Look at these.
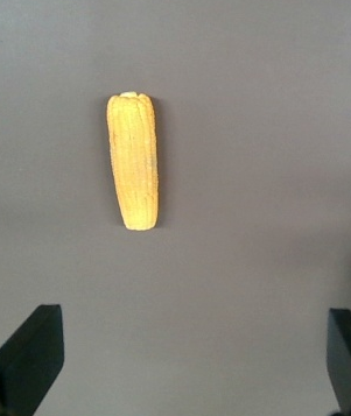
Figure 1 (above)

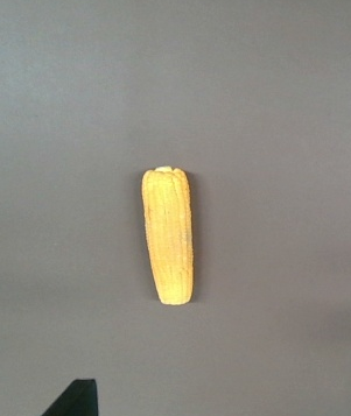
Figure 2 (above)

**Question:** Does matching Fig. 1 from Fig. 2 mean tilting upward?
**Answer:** no

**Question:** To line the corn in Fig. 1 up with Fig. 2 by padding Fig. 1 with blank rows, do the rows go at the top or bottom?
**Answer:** top

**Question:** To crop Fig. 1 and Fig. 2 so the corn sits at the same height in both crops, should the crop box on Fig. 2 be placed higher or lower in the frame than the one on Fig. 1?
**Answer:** lower

